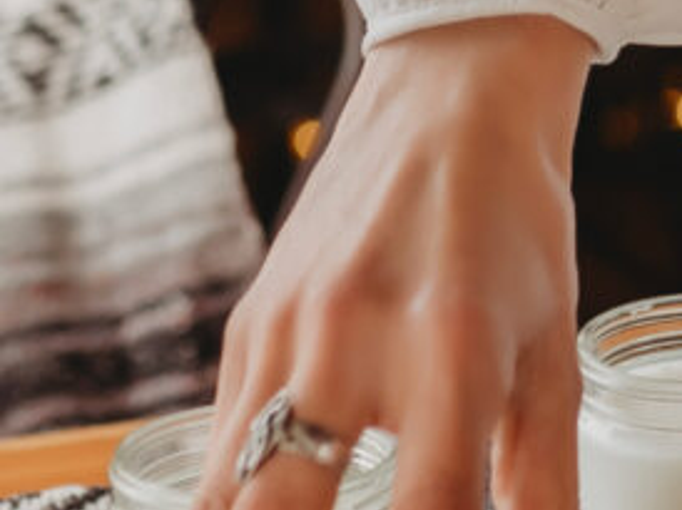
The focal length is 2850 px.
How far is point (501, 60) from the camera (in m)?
0.659
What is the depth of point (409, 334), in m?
0.584
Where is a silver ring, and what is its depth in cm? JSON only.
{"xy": [287, 439], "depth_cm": 57.5}
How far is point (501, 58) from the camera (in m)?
0.660
